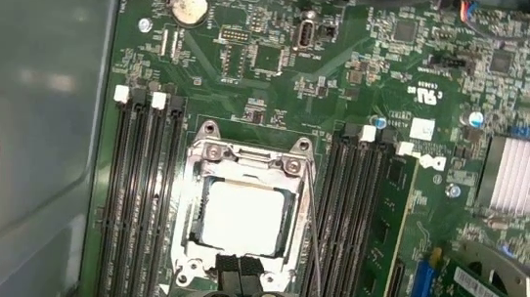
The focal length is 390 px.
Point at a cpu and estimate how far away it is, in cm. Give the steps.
Location: (243, 220)
Edges: (203, 213), (280, 225)
Size in the image = √((280 - 203)² + (225 - 213)²) = 78 px
Real size ≈ 4.6 cm
Depth = focal length × real size / size in the image = 390 × 4.6 / 78 = 23.0 cm
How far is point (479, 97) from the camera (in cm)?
22.4
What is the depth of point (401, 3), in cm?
21.4
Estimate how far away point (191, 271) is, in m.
0.235
